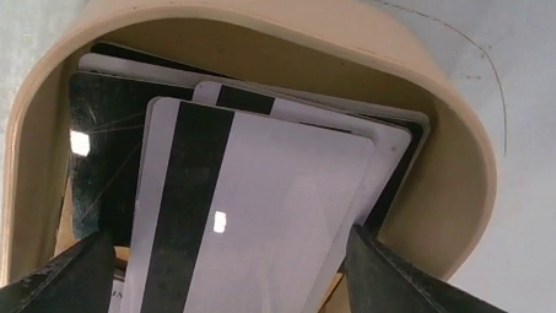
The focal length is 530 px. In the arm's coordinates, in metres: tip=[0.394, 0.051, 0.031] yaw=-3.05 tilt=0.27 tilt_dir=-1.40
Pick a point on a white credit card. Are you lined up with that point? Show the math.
White credit card: at (249, 177)
Going straight down, the gripper lands at: (228, 240)
Gap right in the picture ≈ 0.005 m
Gap up in the picture ≈ 0.024 m
Picture right, in the arm's axes = (cos(yaw), sin(yaw)) = (cos(-3.05), sin(-3.05)) = (-0.996, -0.091)
Picture up, in the arm's axes = (-sin(yaw), cos(yaw)) = (0.091, -0.996)
Move = gap right × picture right + gap up × picture up = 0.005 × (-0.996, -0.091) + 0.024 × (0.091, -0.996) = (-0.003, -0.024) m
Target = tip + move = (0.394, 0.051) + (-0.003, -0.024) = (0.391, 0.027) m
Length of the move = √((-0.003)² + (-0.024)²) = 0.024 m
Lined up (within 0.02 m)? 0.024 ≥ 0.02, so no
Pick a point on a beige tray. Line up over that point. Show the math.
Beige tray: at (205, 11)
Going straight down, the gripper lands at: (228, 240)
Gap right in the picture ≈ -0.003 m
Gap up in the picture ≈ 0.073 m
Picture right, in the arm's axes = (cos(yaw), sin(yaw)) = (cos(-3.05), sin(-3.05)) = (-0.996, -0.091)
Picture up, in the arm's axes = (-sin(yaw), cos(yaw)) = (0.091, -0.996)
Move = gap right × picture right + gap up × picture up = -0.003 × (-0.996, -0.091) + 0.073 × (0.091, -0.996) = (0.010, -0.072) m
Target = tip + move = (0.394, 0.051) + (0.010, -0.072) = (0.404, -0.021) m
Length of the move = √(0.010² + (-0.072)²) = 0.073 m
Lined up before the move (within 0.02 m)? 0.073 ≥ 0.02, so no
